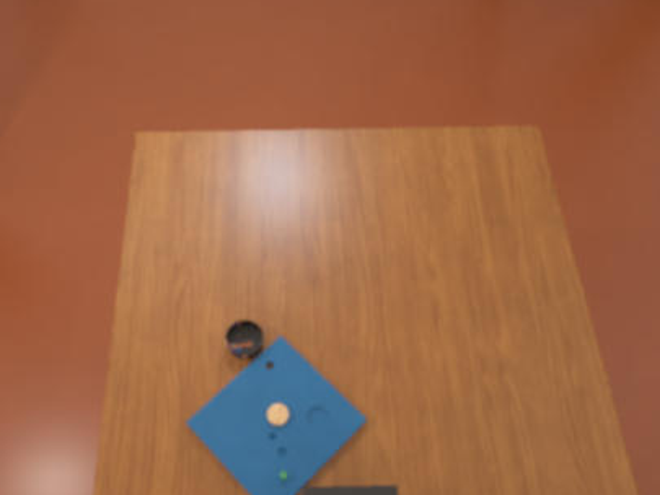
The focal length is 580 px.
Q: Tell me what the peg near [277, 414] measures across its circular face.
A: 1.2 inches
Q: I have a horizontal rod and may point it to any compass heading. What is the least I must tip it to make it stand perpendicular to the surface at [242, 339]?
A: 89 deg
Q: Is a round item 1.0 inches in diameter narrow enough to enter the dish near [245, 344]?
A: yes
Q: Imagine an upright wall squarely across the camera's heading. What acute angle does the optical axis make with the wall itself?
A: 29 deg
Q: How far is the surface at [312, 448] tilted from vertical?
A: 90 deg
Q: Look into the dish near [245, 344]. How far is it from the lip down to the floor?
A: 0.8 inches
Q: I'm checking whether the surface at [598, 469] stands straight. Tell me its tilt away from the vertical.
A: 90 deg
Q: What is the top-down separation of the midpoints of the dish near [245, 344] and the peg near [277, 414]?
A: 4.9 inches
